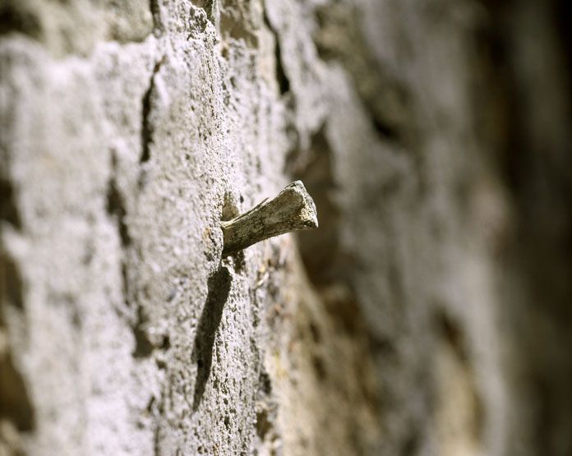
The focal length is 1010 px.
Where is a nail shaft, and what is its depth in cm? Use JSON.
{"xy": [271, 218], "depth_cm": 34.5}
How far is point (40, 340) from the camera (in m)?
0.277
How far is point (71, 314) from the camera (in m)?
0.286
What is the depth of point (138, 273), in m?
0.312
